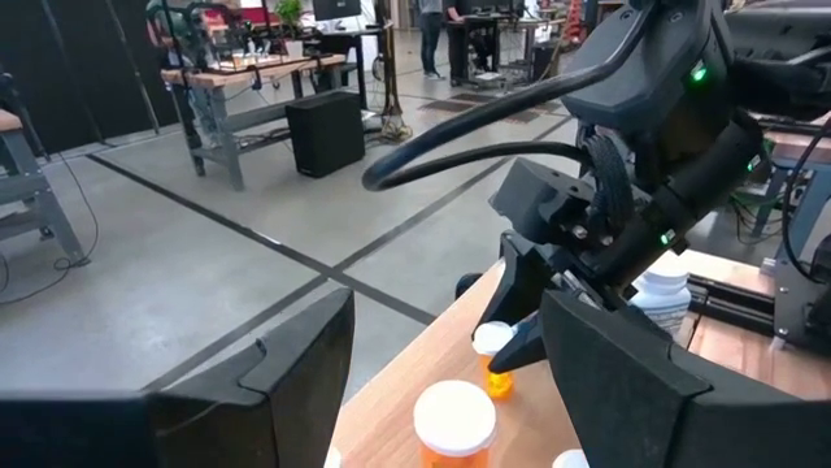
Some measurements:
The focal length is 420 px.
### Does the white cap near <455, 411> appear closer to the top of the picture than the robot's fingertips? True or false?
False

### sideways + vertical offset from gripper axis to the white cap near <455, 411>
Right by 10 mm, down by 115 mm

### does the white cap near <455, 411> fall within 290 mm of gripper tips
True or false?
True

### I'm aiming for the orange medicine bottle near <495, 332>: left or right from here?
Right

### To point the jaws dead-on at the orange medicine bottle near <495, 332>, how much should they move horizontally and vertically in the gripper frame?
Right by 44 mm, down by 109 mm

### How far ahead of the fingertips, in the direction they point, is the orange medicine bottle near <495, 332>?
161 mm

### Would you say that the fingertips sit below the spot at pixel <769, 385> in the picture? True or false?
False

